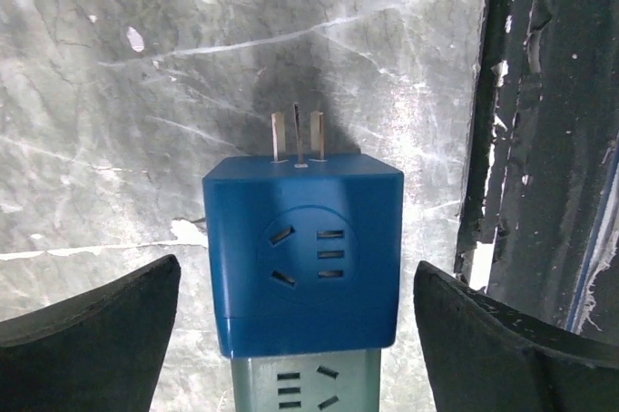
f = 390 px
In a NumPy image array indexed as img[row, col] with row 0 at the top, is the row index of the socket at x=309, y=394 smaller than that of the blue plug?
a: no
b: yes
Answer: a
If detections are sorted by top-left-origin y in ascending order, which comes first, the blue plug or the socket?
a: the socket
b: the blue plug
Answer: b
